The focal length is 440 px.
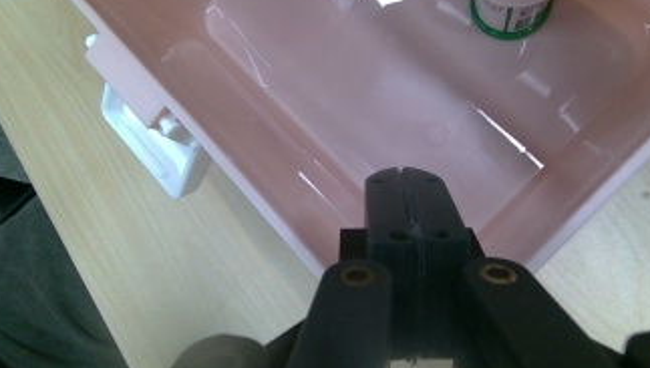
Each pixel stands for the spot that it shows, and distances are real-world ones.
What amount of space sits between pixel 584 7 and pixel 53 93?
0.323 m

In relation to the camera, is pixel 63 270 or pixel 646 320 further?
pixel 63 270

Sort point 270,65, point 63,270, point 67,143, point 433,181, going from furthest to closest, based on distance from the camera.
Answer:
1. point 63,270
2. point 67,143
3. point 270,65
4. point 433,181

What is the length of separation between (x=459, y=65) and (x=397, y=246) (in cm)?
16.3

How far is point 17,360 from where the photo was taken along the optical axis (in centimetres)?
37.4

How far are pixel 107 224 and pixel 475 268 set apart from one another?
26.1 centimetres

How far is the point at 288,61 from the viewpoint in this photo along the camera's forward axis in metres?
0.246

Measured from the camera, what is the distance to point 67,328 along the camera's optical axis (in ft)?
1.234

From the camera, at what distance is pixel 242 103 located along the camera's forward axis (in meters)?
0.248

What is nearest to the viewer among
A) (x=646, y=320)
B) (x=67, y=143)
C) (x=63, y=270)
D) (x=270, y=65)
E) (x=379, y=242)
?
(x=379, y=242)

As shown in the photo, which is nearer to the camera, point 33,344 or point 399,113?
point 399,113

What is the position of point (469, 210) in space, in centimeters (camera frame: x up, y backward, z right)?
(-1.3, -21.2, 7.2)

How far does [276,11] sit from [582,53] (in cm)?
16.3

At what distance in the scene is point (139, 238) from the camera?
0.273 metres

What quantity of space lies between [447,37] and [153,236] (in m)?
0.203

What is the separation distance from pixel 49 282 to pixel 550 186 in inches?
14.97

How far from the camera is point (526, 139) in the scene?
0.206 metres

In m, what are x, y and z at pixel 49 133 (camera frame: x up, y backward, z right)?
(0.033, -0.301, -0.180)

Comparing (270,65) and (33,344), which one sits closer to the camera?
(270,65)

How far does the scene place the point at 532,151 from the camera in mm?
205

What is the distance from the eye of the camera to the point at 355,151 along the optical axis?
232 millimetres

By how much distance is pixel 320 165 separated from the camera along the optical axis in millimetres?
236

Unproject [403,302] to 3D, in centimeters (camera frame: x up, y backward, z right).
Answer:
(-2.3, -8.3, 1.5)
